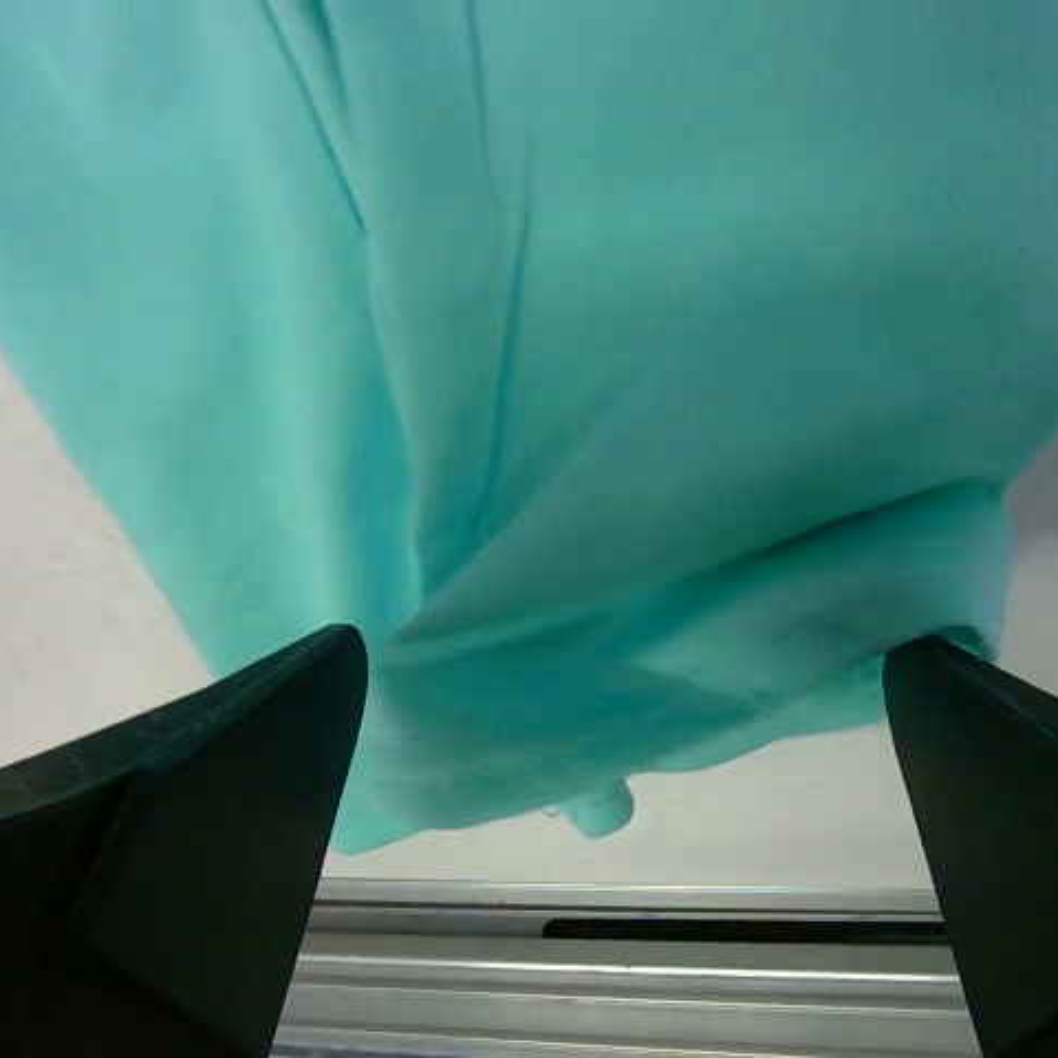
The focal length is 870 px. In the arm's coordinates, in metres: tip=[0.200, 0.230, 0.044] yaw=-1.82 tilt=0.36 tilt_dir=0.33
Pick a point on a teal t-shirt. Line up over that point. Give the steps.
Teal t-shirt: at (613, 353)
Going straight down, the gripper lands at: (629, 574)
Error right in the picture ≈ -0.007 m
Error up in the picture ≈ 0.036 m
Picture right, in the arm's axes = (cos(yaw), sin(yaw)) = (cos(-1.82), sin(-1.82)) = (-0.247, -0.969)
Picture up, in the arm's axes = (-sin(yaw), cos(yaw)) = (0.969, -0.247)
Move = error right · picture right + error up · picture up = -0.007 · (-0.247, -0.969) + 0.036 · (0.969, -0.247) = (0.037, -0.002) m
Goal = tip + move = (0.200, 0.230) + (0.037, -0.002) = (0.237, 0.228) m
Distance to move = √(0.037² + (-0.002)²) = 0.037 m
Lined up before the move (within 0.02 m)? 0.037 ≥ 0.02, so no
